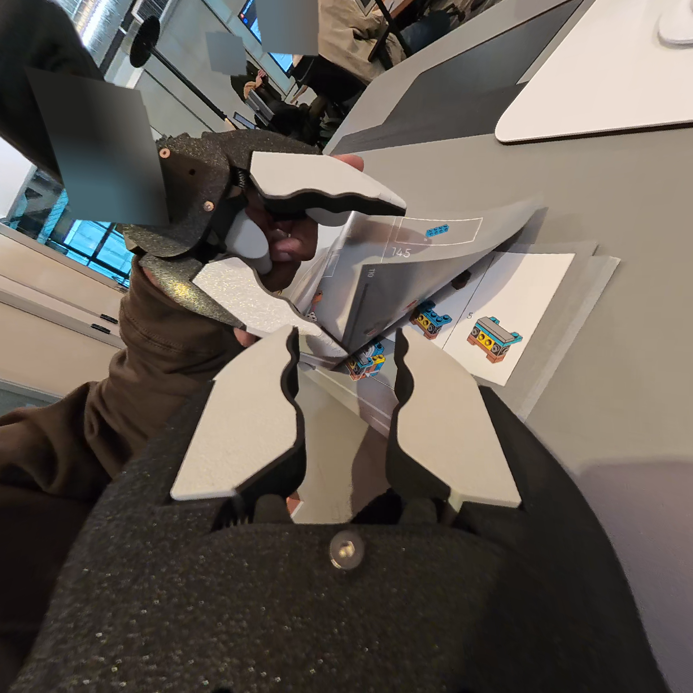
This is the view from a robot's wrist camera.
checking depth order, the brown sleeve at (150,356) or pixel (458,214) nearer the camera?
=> Pixel (458,214)
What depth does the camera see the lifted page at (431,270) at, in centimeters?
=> 16.0 cm
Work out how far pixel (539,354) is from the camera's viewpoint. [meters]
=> 0.132 m
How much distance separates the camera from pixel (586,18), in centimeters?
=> 21.1 cm
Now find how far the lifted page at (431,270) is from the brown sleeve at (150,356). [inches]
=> 9.9 in
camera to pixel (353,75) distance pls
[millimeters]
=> 1690 mm
